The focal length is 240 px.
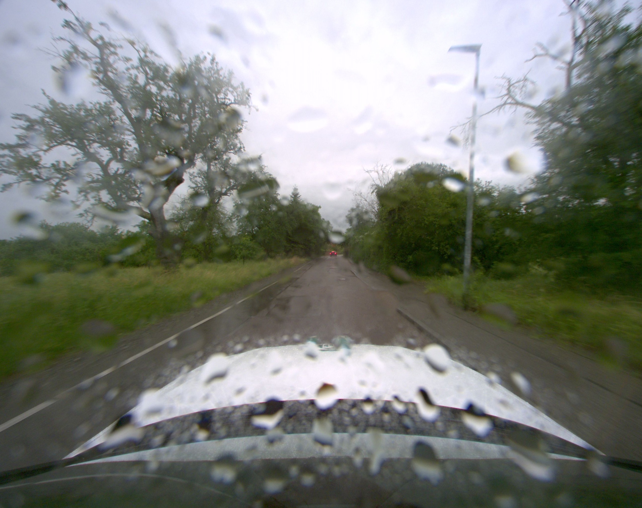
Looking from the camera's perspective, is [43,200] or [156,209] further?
[43,200]

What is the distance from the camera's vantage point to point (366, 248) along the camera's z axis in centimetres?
2131

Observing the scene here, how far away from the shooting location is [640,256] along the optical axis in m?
5.32

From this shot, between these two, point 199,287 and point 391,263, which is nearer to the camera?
point 199,287

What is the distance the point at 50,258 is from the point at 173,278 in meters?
28.1

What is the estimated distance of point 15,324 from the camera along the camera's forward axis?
3681 millimetres

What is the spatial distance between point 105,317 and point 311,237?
118 feet

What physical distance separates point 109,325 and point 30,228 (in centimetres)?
3911

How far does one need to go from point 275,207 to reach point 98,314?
90.6 feet

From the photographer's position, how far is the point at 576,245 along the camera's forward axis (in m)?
5.44

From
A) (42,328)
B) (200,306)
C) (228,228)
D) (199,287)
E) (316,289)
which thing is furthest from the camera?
(228,228)

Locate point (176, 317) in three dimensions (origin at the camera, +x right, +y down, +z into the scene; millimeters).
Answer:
(-3804, 1642, 6121)

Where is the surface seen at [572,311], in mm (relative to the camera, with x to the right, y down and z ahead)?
(3691, 863, 3592)

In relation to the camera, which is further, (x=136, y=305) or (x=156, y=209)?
(x=156, y=209)

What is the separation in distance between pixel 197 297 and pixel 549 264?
969 centimetres

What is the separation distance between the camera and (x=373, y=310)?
20.7ft

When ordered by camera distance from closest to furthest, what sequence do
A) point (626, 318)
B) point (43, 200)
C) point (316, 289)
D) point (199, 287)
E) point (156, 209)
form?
1. point (626, 318)
2. point (199, 287)
3. point (316, 289)
4. point (156, 209)
5. point (43, 200)

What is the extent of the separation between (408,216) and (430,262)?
10.2 feet

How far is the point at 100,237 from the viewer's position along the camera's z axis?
34.7 metres

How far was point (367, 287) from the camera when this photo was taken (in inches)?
398

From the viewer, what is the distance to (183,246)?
12531mm

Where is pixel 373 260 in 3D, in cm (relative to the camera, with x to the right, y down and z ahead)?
(387, 59, 1939)

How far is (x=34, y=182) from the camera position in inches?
437
